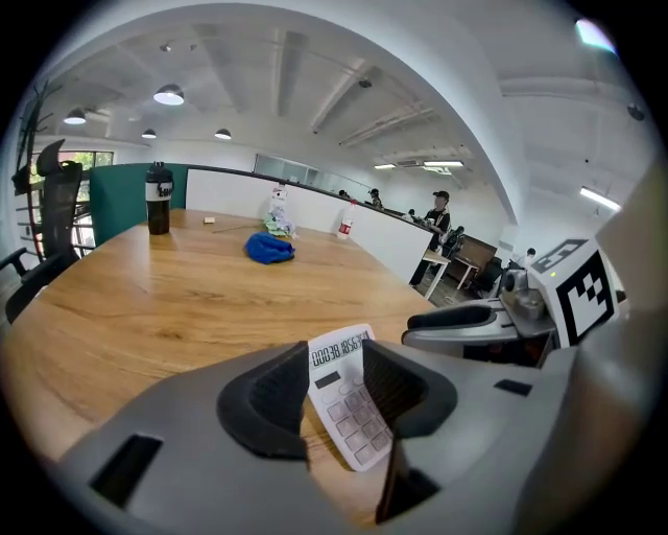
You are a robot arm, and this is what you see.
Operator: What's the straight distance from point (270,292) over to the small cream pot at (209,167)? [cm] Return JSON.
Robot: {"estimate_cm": null}
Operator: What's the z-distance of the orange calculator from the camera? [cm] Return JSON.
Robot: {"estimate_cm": null}
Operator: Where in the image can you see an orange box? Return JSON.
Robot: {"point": null}
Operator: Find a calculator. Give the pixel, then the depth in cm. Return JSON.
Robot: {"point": [353, 402], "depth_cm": 13.1}
